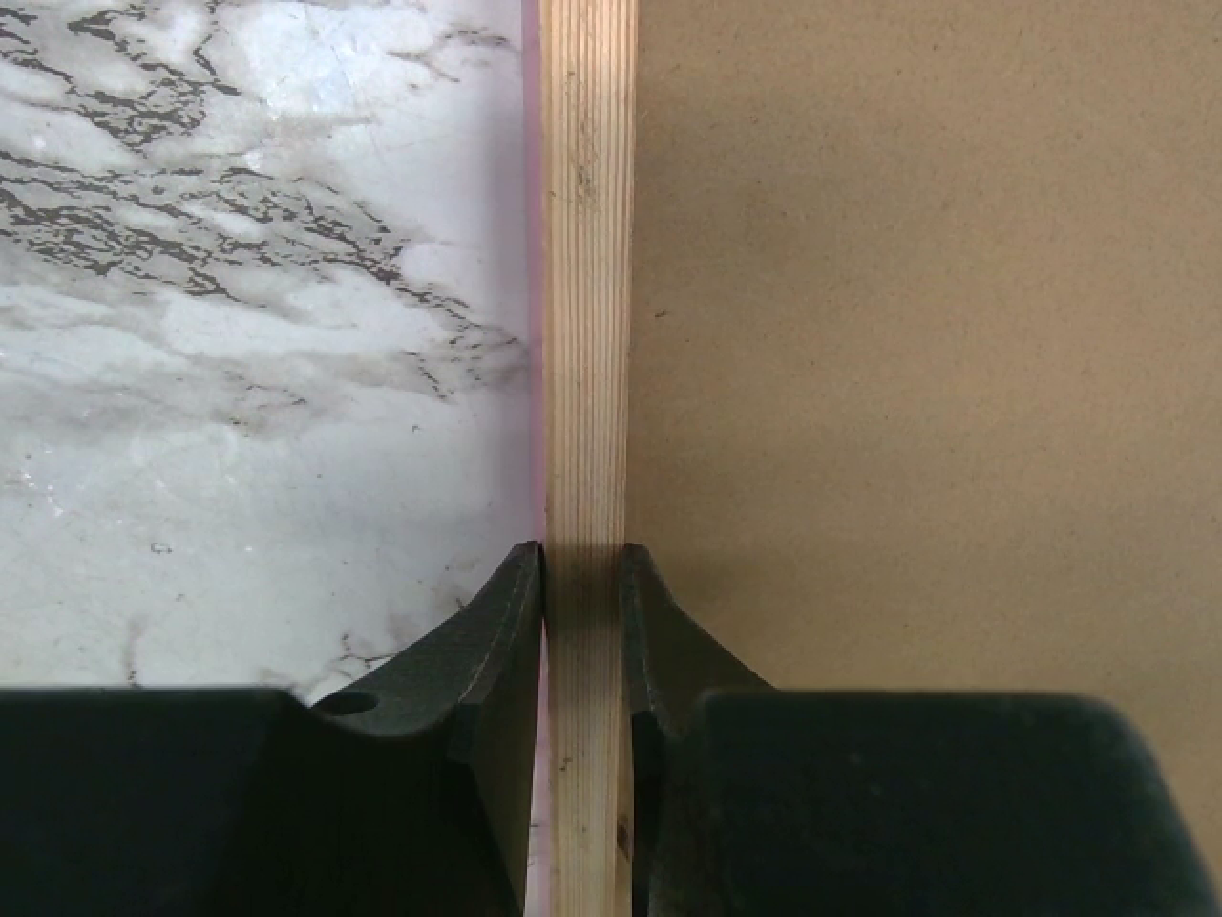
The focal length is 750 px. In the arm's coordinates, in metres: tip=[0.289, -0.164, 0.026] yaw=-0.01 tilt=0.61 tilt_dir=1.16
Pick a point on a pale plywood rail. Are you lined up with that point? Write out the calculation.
Pale plywood rail: pixel (587, 37)
Going straight down, the gripper lands at: (583, 562)
Error right in the image ≈ 0.002 m
Error up in the image ≈ 0.093 m
Image right, in the arm's axes = (cos(yaw), sin(yaw)) = (cos(-0.01), sin(-0.01)) = (1.000, -0.010)
Image up, in the arm's axes = (-sin(yaw), cos(yaw)) = (0.010, 1.000)
Move = error right × image right + error up × image up = 0.002 × (1.000, -0.010) + 0.093 × (0.010, 1.000) = (0.003, 0.093) m
Target = tip + move = (0.289, -0.164) + (0.003, 0.093) = (0.292, -0.071) m
Distance to move = √(0.003² + 0.093²) = 0.093 m
Lined up (within 0.02 m)? 0.093 ≥ 0.02, so no
